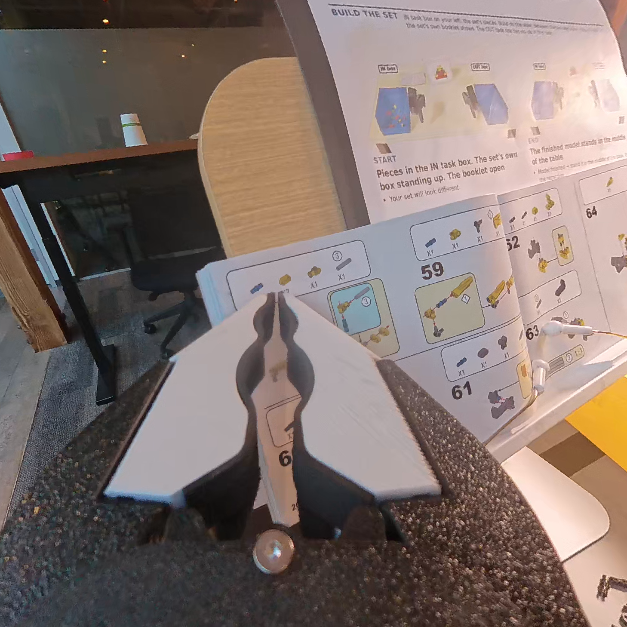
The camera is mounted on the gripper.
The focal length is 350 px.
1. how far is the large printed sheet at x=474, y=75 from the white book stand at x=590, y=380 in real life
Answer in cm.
I get 21 cm.
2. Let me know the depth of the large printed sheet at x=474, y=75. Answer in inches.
9 in.
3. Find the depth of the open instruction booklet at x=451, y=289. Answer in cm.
19 cm from the camera.
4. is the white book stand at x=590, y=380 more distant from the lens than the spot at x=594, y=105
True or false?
False.
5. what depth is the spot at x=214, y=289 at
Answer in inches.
6 in from the camera.
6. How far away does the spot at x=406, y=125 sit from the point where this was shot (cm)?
The camera is 20 cm from the spot at x=406, y=125.
